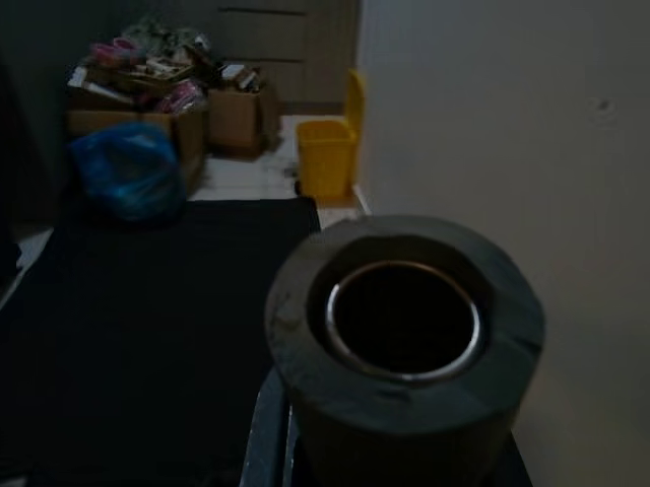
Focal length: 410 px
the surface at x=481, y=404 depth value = 73 mm
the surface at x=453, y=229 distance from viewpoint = 76 mm
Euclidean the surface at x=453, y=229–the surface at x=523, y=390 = 32 mm
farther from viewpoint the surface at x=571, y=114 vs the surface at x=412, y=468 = The surface at x=571, y=114
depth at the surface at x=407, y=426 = 72 mm
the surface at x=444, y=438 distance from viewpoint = 73 mm
